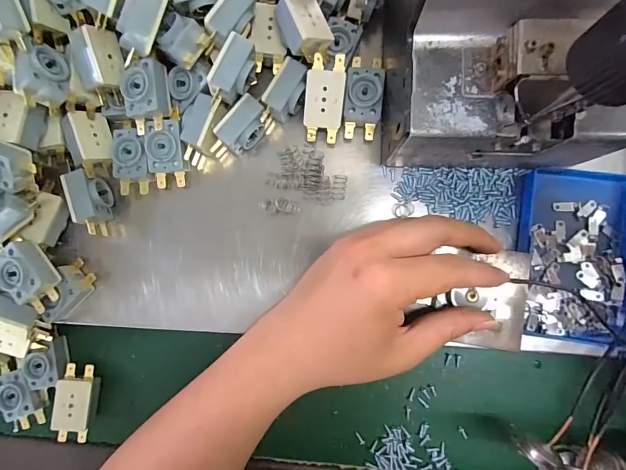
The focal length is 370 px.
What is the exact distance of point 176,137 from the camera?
258 millimetres

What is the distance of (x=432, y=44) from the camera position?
0.200 metres

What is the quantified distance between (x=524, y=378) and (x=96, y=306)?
333mm

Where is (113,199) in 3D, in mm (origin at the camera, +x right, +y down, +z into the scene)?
(-154, -27, 276)

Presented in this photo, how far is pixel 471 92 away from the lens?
0.648ft

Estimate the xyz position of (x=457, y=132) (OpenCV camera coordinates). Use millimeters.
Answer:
(74, -53, 198)

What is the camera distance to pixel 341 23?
26.8cm

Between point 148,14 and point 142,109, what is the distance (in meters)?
0.058

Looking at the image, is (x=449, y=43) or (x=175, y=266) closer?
(x=449, y=43)

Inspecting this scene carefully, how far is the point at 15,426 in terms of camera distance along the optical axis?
0.289 metres

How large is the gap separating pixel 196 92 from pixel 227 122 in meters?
0.032

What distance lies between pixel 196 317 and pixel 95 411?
122mm

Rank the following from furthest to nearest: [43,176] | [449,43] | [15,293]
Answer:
[43,176] > [15,293] > [449,43]

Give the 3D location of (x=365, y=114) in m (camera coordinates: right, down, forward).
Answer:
(0.036, -0.085, 0.263)

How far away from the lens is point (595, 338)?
10.11 inches

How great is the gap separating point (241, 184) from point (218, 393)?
14.5cm

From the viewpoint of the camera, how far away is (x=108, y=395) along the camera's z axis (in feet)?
0.985

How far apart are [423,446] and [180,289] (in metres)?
0.220

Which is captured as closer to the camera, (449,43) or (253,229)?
(449,43)

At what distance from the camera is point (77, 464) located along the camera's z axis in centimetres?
28.6

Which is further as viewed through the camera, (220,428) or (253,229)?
(253,229)

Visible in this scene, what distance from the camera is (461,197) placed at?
27.1 cm

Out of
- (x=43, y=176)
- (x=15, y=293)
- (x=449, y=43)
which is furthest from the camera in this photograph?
(x=43, y=176)
